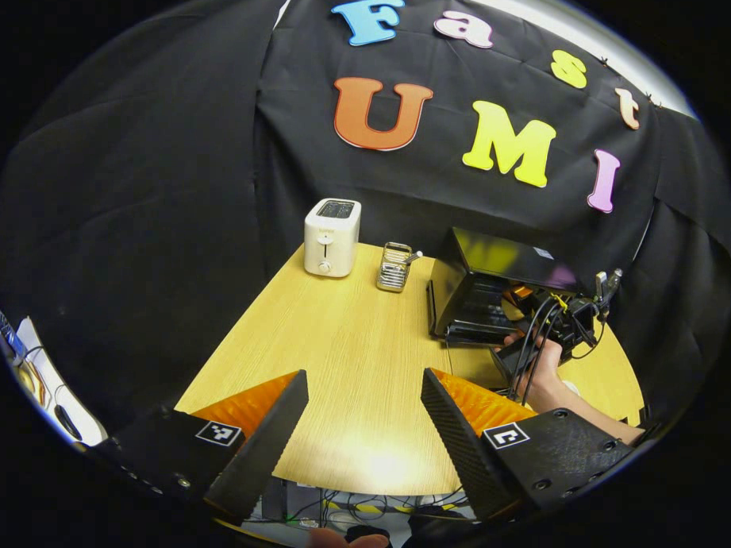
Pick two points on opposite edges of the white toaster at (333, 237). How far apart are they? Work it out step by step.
Real size: about 11.9 cm
Opposite edges: (305, 235), (357, 239)
Apparent size = sqrt((357 - 305)^2 + (239 - 235)^2) = 52 px
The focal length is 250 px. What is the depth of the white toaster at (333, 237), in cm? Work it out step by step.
Depth = focal length * real size / apparent size = 250 * 11.9 / 52 = 57.2 cm
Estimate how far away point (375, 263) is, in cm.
72.3
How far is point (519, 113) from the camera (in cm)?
59.2
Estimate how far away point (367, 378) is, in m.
0.385
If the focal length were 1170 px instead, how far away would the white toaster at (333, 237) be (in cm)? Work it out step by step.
Depth = focal length * real size / apparent size = 1170 * 11.9 / 52 = 267.8 cm
